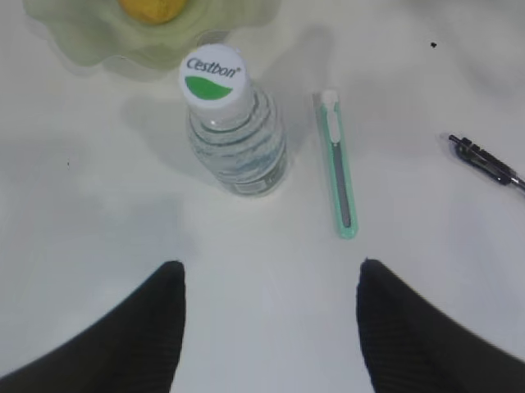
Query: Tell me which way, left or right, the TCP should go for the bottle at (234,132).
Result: Left
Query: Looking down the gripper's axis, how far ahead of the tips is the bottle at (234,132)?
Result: 9.9 centimetres
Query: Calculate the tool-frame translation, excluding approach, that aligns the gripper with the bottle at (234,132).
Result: Left 1.8 centimetres, then up 2.4 centimetres
